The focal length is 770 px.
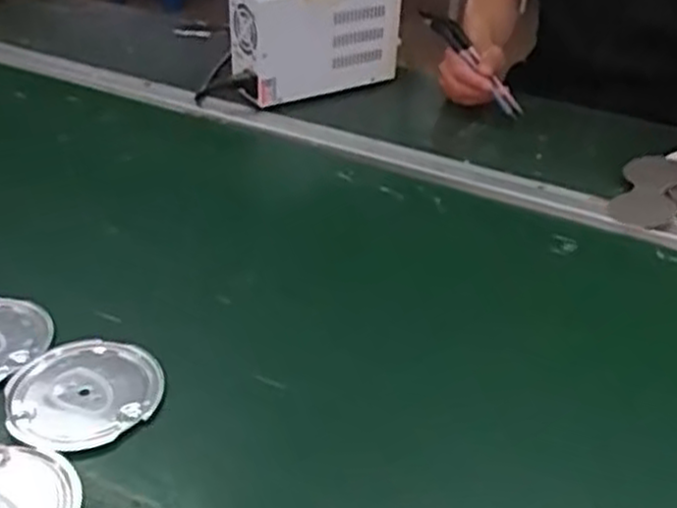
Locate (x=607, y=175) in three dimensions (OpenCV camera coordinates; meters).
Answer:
(0.284, -0.083, 0.813)

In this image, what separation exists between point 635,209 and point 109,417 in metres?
0.536

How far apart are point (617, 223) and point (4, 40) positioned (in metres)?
0.889

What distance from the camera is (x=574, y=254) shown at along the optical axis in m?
0.713

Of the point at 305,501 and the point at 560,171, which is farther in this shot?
the point at 560,171

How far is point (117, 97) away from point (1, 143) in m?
0.150

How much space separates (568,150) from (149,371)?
531 mm

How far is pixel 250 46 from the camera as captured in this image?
906 mm

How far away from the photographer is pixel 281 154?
33.66 inches

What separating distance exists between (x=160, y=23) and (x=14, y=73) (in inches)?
9.12

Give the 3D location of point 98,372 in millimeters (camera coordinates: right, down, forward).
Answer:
(-176, 87, 564)

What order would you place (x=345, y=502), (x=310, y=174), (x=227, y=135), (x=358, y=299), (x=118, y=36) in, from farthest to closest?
1. (x=118, y=36)
2. (x=227, y=135)
3. (x=310, y=174)
4. (x=358, y=299)
5. (x=345, y=502)

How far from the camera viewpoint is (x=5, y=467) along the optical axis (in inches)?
19.37

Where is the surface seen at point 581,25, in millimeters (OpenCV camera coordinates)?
(332, -313, 1059)

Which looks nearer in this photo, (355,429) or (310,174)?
(355,429)

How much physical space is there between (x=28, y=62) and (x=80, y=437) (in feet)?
2.335

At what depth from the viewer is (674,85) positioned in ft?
3.539

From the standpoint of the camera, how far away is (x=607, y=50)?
3.512 ft

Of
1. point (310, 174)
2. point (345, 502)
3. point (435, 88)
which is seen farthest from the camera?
point (435, 88)

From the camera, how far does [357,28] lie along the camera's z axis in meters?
0.928

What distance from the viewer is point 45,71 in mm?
1024

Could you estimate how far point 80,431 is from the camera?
0.515 metres

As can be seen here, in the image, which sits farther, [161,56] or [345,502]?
[161,56]
